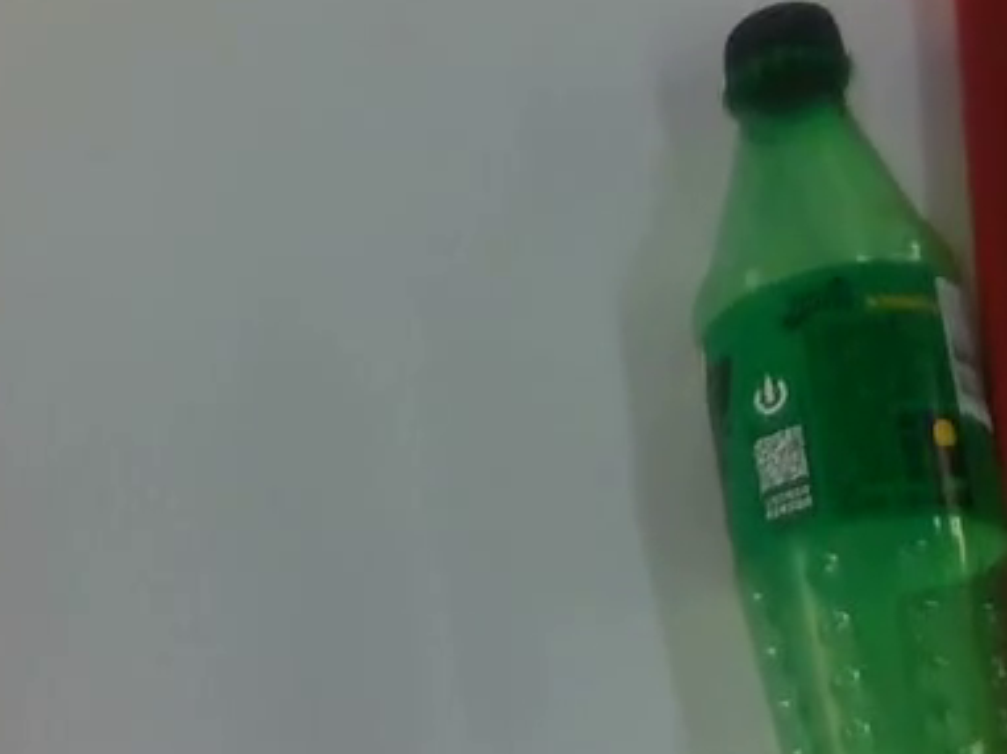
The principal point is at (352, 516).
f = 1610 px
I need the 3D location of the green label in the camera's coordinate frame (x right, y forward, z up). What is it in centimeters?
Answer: 10.6, 35.0, 3.2
